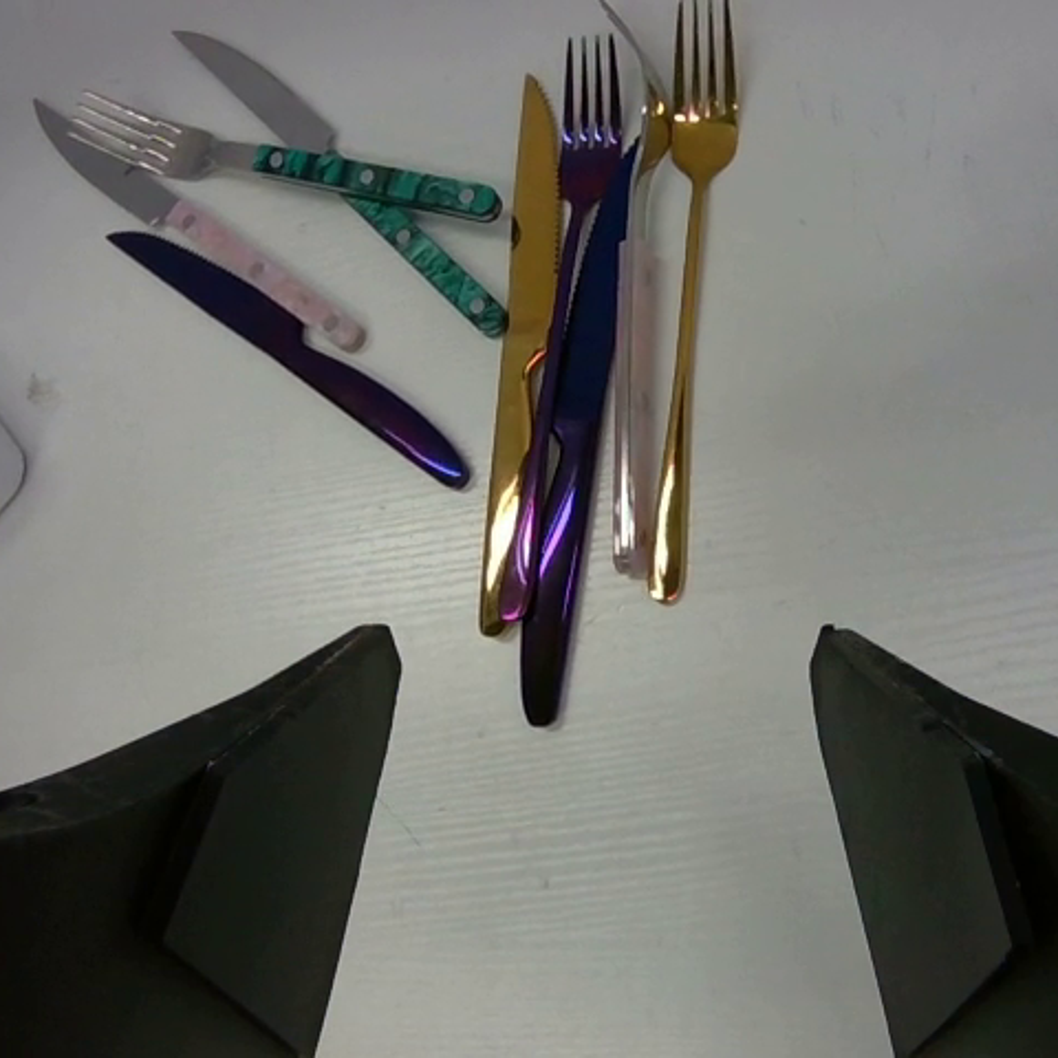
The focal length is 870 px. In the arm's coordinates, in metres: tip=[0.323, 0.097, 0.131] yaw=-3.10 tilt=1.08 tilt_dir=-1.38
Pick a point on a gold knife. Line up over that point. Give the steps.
Gold knife: pixel (534, 188)
Where the gripper would land: (716, 675)
Gap right in the image: about -0.062 m
Gap up in the image: about 0.179 m
Image right, in the arm's axes = (cos(yaw), sin(yaw)) = (cos(-3.10), sin(-3.10)) = (-0.999, -0.042)
Image up, in the arm's axes = (-sin(yaw), cos(yaw)) = (0.042, -0.999)
Move = gap right * image right + gap up * image up = -0.062 * (-0.999, -0.042) + 0.179 * (0.042, -0.999) = (0.069, -0.176) m
Goal = tip + move = (0.323, 0.097) + (0.069, -0.176) = (0.392, -0.079) m
Distance to move = sqrt(0.069^2 + (-0.176)^2) = 0.189 m
Lined up to begin with (within 0.02 m)? 0.189 >= 0.02, so no
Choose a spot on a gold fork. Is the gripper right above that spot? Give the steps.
Gold fork: pixel (706, 120)
Where the gripper would land: (716, 675)
Gap right in the image: about 0.003 m
Gap up in the image: about 0.194 m
Image right, in the arm's axes = (cos(yaw), sin(yaw)) = (cos(-3.10), sin(-3.10)) = (-0.999, -0.042)
Image up, in the arm's axes = (-sin(yaw), cos(yaw)) = (0.042, -0.999)
Move = gap right * image right + gap up * image up = 0.003 * (-0.999, -0.042) + 0.194 * (0.042, -0.999) = (0.005, -0.194) m
Goal = tip + move = (0.323, 0.097) + (0.005, -0.194) = (0.328, -0.097) m
Distance to move = sqrt(0.005^2 + (-0.194)^2) = 0.194 m
Lined up (within 0.02 m)? 0.194 >= 0.02, so no
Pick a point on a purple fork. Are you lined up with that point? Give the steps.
Purple fork: pixel (589, 159)
Where the gripper would land: (716, 675)
Gap right in the image: about -0.040 m
Gap up in the image: about 0.187 m
Image right, in the arm's axes = (cos(yaw), sin(yaw)) = (cos(-3.10), sin(-3.10)) = (-0.999, -0.042)
Image up, in the arm's axes = (-sin(yaw), cos(yaw)) = (0.042, -0.999)
Move = gap right * image right + gap up * image up = -0.040 * (-0.999, -0.042) + 0.187 * (0.042, -0.999) = (0.048, -0.185) m
Goal = tip + move = (0.323, 0.097) + (0.048, -0.185) = (0.371, -0.088) m
Distance to move = sqrt(0.048^2 + (-0.185)^2) = 0.191 m
Lined up (within 0.02 m)? 0.191 >= 0.02, so no
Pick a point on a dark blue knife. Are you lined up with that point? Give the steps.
Dark blue knife: pixel (245, 309)
Where the gripper would land: (716, 675)
Gap right in the image: about -0.184 m
Gap up in the image: about 0.147 m
Image right, in the arm's axes = (cos(yaw), sin(yaw)) = (cos(-3.10), sin(-3.10)) = (-0.999, -0.042)
Image up, in the arm's axes = (-sin(yaw), cos(yaw)) = (0.042, -0.999)
Move = gap right * image right + gap up * image up = -0.184 * (-0.999, -0.042) + 0.147 * (0.042, -0.999) = (0.190, -0.139) m
Goal = tip + move = (0.323, 0.097) + (0.190, -0.139) = (0.513, -0.042) m
Distance to move = sqrt(0.190^2 + (-0.139)^2) = 0.235 m
Lined up (within 0.02 m)? 0.235 >= 0.02, so no
